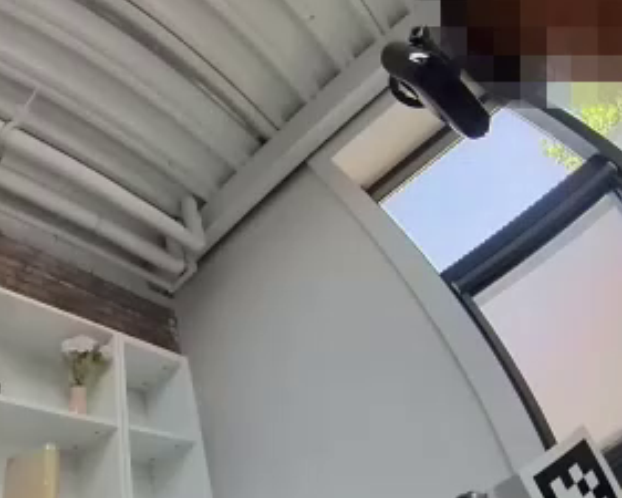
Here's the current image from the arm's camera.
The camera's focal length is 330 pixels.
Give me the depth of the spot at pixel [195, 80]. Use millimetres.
1637 millimetres or so.
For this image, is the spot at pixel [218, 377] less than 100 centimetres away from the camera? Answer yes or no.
No
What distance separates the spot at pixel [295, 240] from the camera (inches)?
Somewhere near 66.1 inches.
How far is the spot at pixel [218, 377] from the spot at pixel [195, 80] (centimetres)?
~147.6 centimetres
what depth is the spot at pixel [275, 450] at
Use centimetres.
Estimated at 112.6 centimetres.
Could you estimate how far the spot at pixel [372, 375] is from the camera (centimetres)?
115.1 centimetres.
